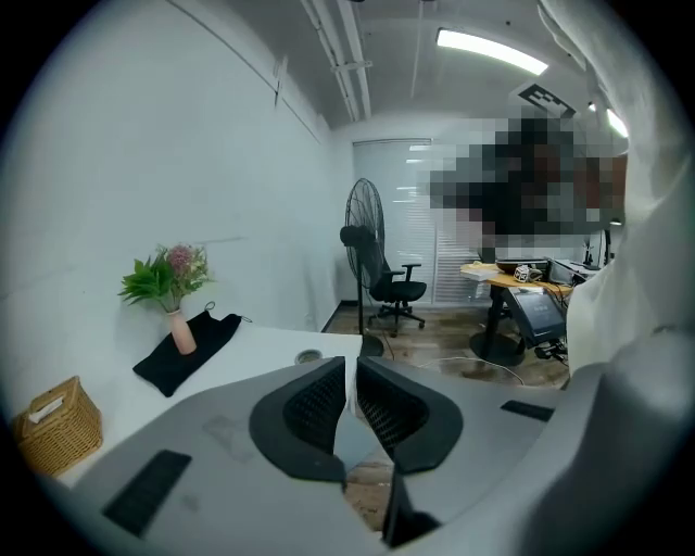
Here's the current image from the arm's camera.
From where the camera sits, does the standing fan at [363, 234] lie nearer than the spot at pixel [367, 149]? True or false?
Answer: true
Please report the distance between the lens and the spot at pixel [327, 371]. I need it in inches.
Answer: approximately 3.2 inches
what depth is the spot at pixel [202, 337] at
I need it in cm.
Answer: approximately 39.6 centimeters
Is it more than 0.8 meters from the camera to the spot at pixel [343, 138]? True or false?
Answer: true
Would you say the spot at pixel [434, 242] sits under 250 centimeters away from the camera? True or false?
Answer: true
